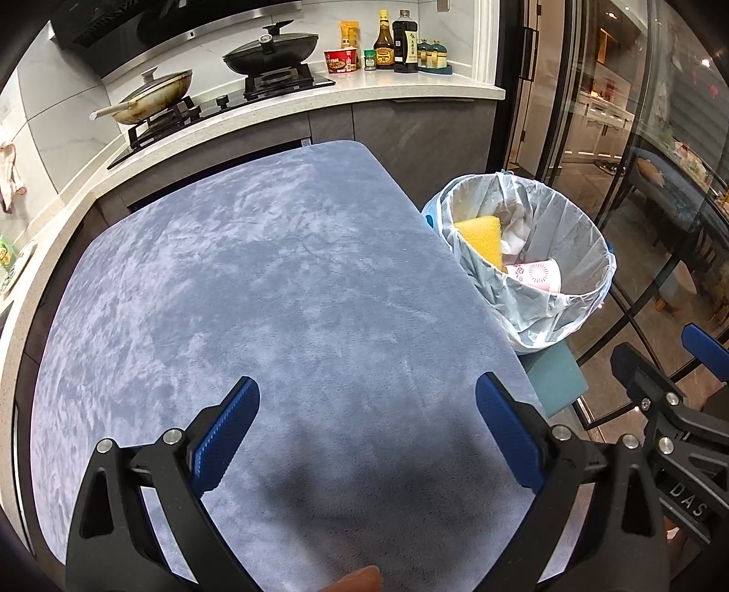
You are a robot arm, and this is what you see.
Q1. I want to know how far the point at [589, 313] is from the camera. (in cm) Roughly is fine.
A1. About 26 cm.

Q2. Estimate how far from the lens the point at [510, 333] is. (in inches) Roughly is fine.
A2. About 10 in.

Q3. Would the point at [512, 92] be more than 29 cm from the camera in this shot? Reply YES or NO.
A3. YES.

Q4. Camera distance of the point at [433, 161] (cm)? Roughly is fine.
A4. About 84 cm.

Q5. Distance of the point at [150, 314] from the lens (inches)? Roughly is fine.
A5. About 10 in.

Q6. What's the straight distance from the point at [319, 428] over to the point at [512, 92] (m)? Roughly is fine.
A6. About 1.09 m.

